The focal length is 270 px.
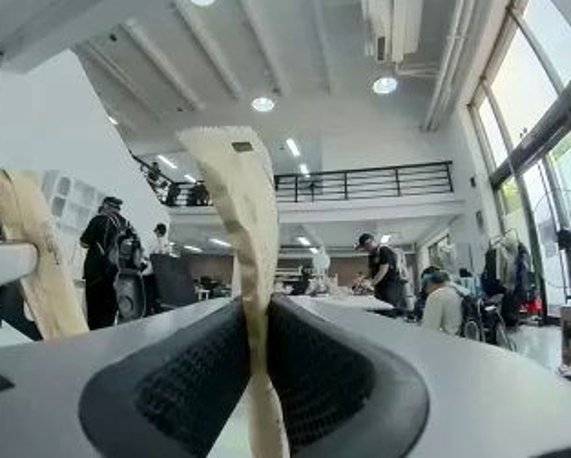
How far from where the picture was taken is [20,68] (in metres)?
1.473

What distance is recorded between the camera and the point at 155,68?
5222mm

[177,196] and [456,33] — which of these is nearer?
[456,33]

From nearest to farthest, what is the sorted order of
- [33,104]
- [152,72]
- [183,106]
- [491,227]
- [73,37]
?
[73,37], [33,104], [491,227], [152,72], [183,106]

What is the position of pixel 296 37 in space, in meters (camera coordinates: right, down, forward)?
(0.281, -3.894, 4.763)

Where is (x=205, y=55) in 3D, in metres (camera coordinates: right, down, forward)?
(-1.822, -3.880, 5.247)

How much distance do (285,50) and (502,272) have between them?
226.58 inches

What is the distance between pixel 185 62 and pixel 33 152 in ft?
14.487

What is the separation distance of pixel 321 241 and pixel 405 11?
530.7cm

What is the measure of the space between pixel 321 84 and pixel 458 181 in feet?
12.546

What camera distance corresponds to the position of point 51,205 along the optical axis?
103.41 inches

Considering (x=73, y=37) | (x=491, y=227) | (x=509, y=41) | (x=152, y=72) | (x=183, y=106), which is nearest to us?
(x=73, y=37)

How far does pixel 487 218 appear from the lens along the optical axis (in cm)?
434.9

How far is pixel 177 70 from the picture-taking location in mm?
5629

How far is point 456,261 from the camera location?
5564mm

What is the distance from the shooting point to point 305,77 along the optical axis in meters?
5.832

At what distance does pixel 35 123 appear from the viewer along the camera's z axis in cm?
229.2

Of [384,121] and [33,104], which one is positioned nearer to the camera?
[33,104]

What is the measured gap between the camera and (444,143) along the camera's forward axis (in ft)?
18.238

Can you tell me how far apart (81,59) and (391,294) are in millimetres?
7509

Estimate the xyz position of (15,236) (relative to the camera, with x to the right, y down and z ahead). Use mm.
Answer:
(-188, 16, 147)

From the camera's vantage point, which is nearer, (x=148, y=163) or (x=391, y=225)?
(x=391, y=225)

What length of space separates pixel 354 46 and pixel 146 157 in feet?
20.550
